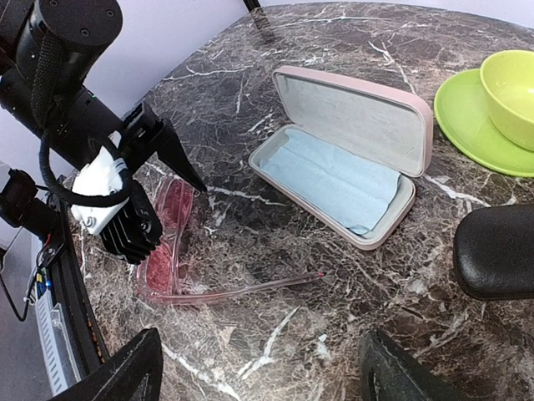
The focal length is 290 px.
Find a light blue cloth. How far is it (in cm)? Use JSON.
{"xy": [353, 188], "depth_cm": 23.6}
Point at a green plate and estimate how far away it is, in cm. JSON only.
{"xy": [460, 109], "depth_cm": 22.6}
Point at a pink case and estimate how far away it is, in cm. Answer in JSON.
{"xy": [380, 123], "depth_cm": 21.0}
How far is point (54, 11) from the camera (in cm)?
10.2
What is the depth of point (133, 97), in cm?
63.2
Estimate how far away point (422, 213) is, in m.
0.20
